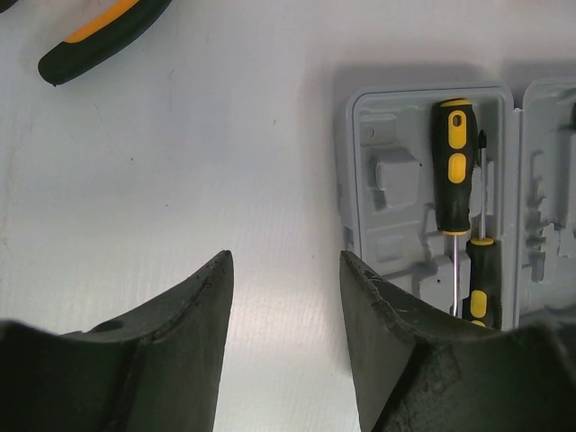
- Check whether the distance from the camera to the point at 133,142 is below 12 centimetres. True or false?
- False
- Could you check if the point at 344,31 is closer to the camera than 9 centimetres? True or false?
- False
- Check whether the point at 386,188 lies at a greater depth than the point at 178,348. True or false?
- True
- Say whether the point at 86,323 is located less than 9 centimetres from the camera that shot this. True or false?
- False
